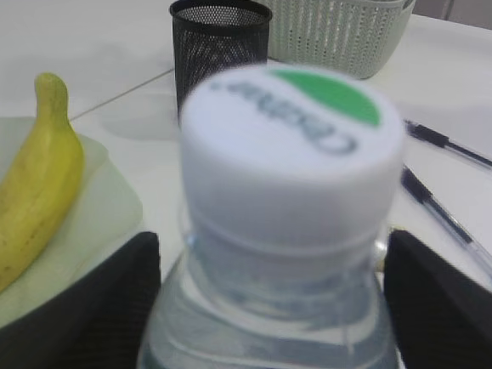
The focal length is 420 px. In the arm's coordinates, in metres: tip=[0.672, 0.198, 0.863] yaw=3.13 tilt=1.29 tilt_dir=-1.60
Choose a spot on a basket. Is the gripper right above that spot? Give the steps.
Basket: pixel (333, 12)
Going straight down, the gripper lands: below the picture
Gap right in the picture ≈ 0.071 m
Gap up in the picture ≈ 0.378 m
Picture right, in the arm's axes = (cos(yaw), sin(yaw)) = (cos(3.13), sin(3.13)) = (-1.000, 0.012)
Picture up, in the arm's axes = (-sin(yaw), cos(yaw)) = (-0.012, -1.000)
Move = gap right * picture right + gap up * picture up = 0.071 * (-1.000, 0.012) + 0.378 * (-0.012, -1.000) = (-0.076, -0.377) m
New position = tip + move = (0.672, 0.198) + (-0.076, -0.377) = (0.596, -0.179) m
Distance to move = sqrt((-0.076)^2 + (-0.377)^2) = 0.385 m
Lined up (within 0.02 m)? 0.385 >= 0.02, so no
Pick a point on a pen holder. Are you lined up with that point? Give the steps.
Pen holder: pixel (218, 42)
Going straight down, the gripper lands: below the picture
Gap right in the picture ≈ -0.039 m
Gap up in the picture ≈ 0.226 m
Picture right, in the arm's axes = (cos(yaw), sin(yaw)) = (cos(3.13), sin(3.13)) = (-1.000, 0.012)
Picture up, in the arm's axes = (-sin(yaw), cos(yaw)) = (-0.012, -1.000)
Move = gap right * picture right + gap up * picture up = -0.039 * (-1.000, 0.012) + 0.226 * (-0.012, -1.000) = (0.036, -0.226) m
New position = tip + move = (0.672, 0.198) + (0.036, -0.226) = (0.708, -0.028) m
Distance to move = sqrt(0.036^2 + (-0.226)^2) = 0.229 m
Lined up (within 0.02 m)? 0.229 >= 0.02, so no
